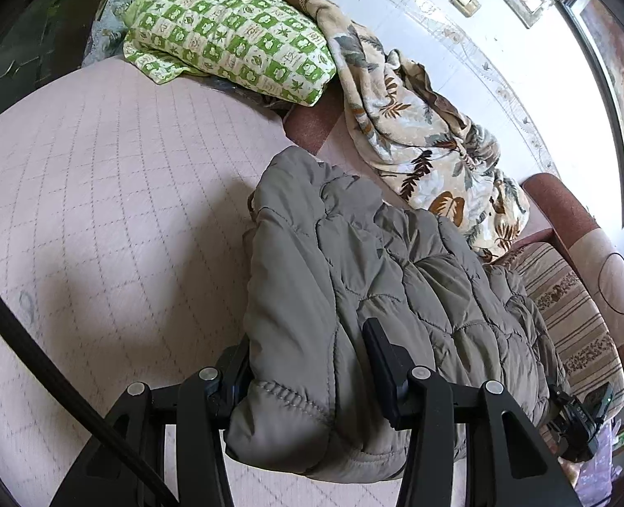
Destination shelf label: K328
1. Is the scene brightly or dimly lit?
Brightly lit
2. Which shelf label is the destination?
K328
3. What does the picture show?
A black gripper is at a folded grey-olive quilted item on a pale pink surface, with patterned fabrics and cushions behind it.
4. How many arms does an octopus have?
Eight
5. Estimate depth: the leaf-print fleece blanket located at <421, 147>. I need it in cm. Leave out the unit.
55.2
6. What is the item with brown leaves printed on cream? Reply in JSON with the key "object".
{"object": "blanket"}
7. Depth reading at the grey-olive padded jacket located at <358, 271> (cm)? Leave out the unit.
14.8
8. how far is the pale pink quilted mattress cover located at <111, 196> from the leaf-print fleece blanket located at <421, 147> in real life
I need it in cm. Leave out the unit.
63.0
